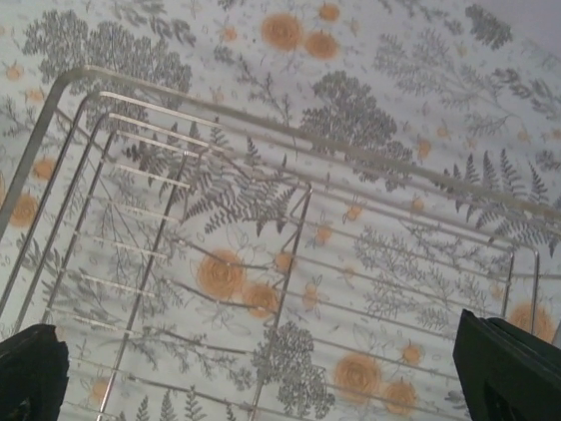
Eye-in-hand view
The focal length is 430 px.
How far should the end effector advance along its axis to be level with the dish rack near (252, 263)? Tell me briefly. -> 23.8 centimeters more.
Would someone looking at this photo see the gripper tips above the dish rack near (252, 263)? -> No.
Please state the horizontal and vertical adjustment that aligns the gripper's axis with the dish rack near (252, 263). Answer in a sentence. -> The gripper should go 1.7 centimeters to the left and 14.3 centimeters down.
